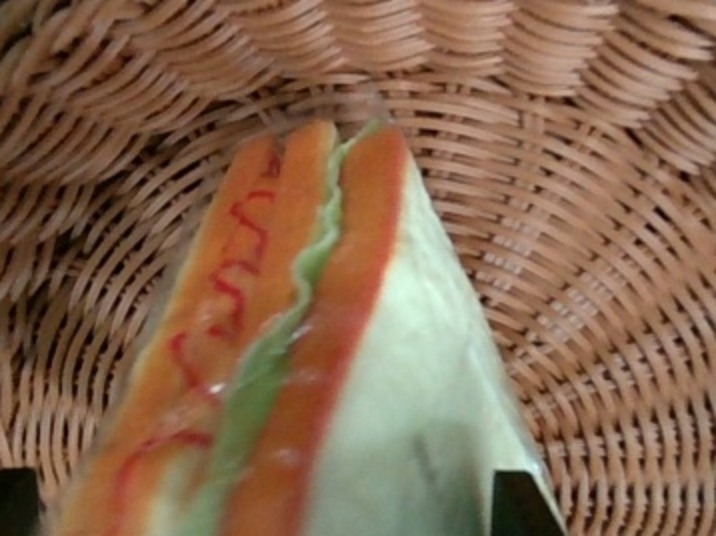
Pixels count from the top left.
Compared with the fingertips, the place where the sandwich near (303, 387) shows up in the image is higher.
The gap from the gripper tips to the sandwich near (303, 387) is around 3.8 cm.
